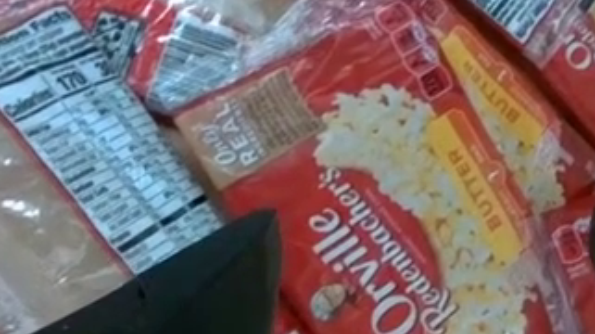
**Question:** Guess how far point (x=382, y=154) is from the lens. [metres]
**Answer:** 0.211

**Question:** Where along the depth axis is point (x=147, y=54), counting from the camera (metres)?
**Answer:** 0.225

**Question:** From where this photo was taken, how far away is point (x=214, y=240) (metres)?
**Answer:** 0.094

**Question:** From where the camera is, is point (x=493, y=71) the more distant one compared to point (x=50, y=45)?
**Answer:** yes

